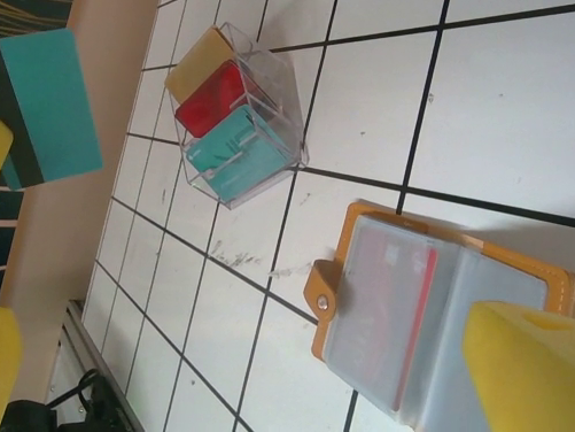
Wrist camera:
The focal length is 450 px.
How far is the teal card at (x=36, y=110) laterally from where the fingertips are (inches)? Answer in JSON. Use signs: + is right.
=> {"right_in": -4.1}
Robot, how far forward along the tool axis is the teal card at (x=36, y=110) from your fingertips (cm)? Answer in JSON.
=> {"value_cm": 15.4}
